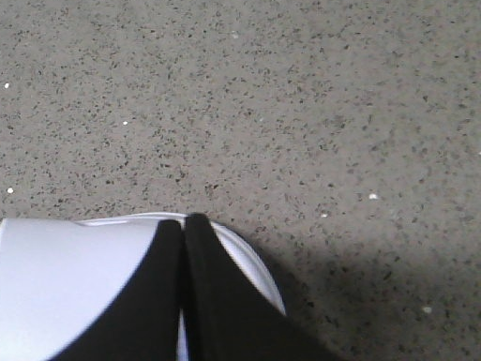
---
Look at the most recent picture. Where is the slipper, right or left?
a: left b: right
a
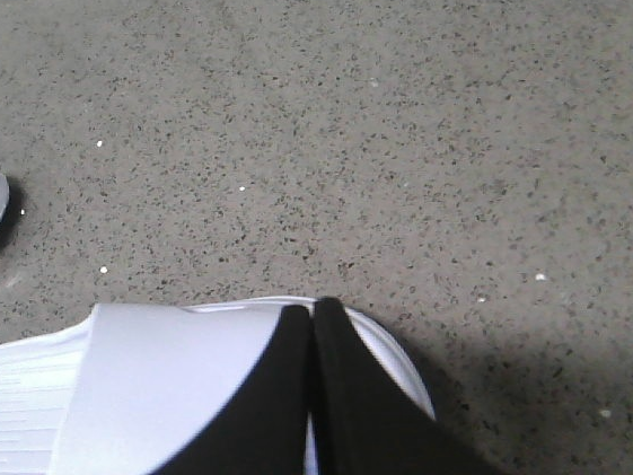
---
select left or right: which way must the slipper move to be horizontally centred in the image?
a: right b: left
a
